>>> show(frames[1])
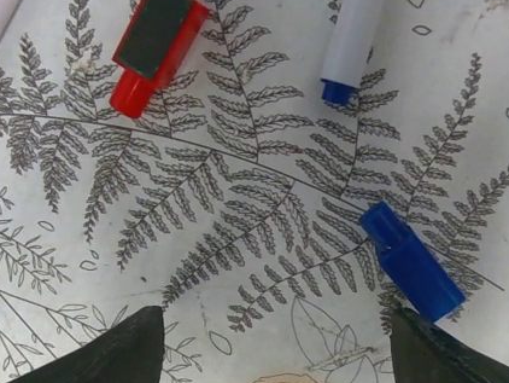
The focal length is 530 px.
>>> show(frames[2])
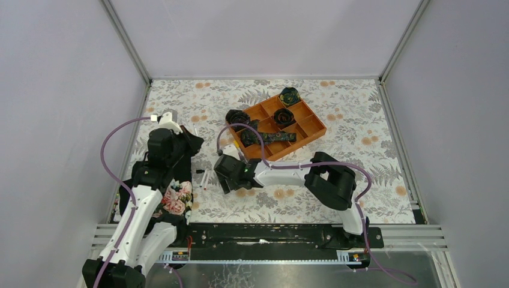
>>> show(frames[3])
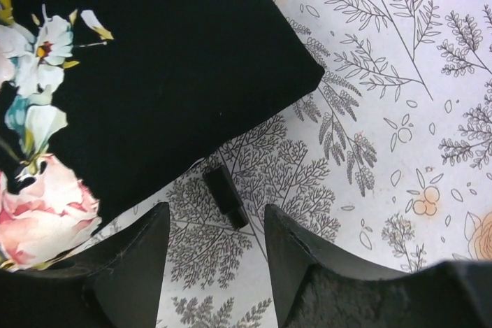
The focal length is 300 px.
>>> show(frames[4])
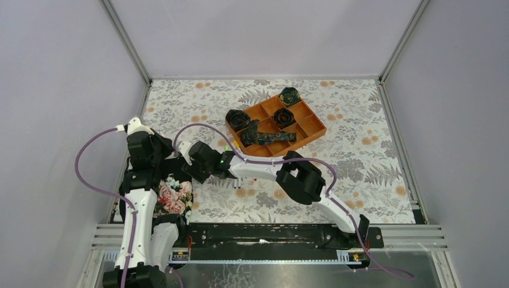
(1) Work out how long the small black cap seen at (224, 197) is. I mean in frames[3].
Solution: ~0.033 m.
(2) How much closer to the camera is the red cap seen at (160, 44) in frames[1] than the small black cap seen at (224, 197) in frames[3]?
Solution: 0.031 m.
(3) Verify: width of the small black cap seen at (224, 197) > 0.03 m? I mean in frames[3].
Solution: No.
